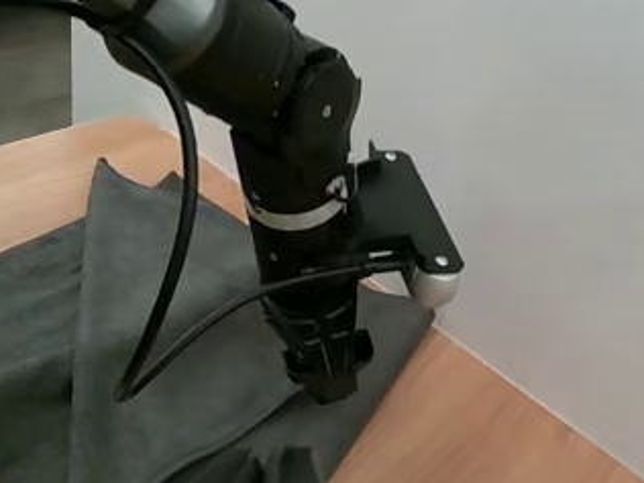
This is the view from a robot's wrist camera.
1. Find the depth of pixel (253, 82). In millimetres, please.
374 millimeters.
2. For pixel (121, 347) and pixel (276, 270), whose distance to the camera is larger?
Pixel (121, 347).
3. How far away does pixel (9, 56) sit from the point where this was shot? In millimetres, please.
2286 millimeters.
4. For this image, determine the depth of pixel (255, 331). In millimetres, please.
626 millimeters.
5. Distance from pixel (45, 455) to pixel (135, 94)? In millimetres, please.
462 millimeters.
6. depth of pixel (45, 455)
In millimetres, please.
503 millimeters.
